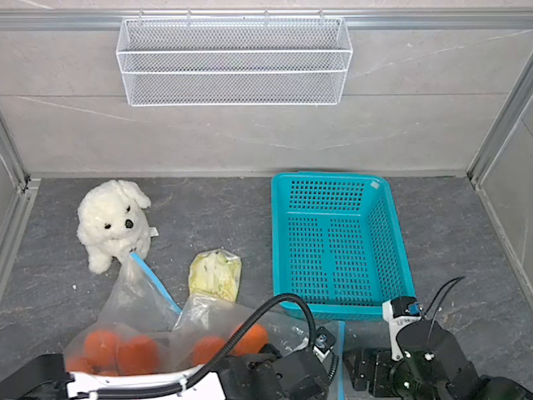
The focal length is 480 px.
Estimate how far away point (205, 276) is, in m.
0.999
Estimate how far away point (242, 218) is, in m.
1.147
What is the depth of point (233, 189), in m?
1.208
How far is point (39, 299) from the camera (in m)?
1.010
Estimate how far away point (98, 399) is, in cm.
45.6
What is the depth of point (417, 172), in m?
1.265
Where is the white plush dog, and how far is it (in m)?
(113, 222), 0.916 m
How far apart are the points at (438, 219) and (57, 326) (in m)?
0.896
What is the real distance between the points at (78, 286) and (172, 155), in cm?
41.1
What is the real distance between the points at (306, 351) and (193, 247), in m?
0.528
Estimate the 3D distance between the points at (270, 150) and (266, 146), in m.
0.016
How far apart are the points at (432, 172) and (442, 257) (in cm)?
28.3
